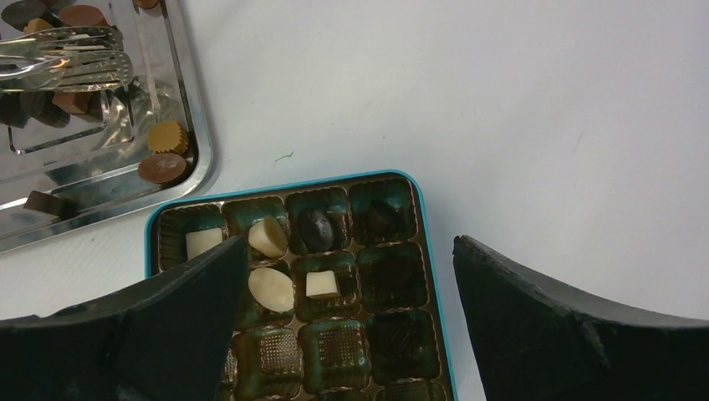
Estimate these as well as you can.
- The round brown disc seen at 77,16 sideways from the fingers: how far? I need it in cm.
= left by 24.3
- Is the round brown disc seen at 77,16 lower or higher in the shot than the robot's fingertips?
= Higher
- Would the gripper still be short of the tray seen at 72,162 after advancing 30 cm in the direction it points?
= No
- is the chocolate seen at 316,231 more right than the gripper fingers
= No
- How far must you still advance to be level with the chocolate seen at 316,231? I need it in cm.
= 6.4
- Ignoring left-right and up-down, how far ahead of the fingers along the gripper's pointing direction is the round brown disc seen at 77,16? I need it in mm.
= 247
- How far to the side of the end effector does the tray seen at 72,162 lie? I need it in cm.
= left by 24.0
